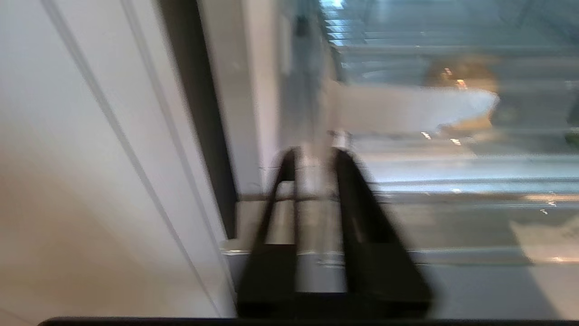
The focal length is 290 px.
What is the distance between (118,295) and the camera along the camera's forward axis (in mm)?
541

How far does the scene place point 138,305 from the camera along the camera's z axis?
574mm

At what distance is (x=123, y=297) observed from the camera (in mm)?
550

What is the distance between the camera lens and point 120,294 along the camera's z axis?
53.8 centimetres
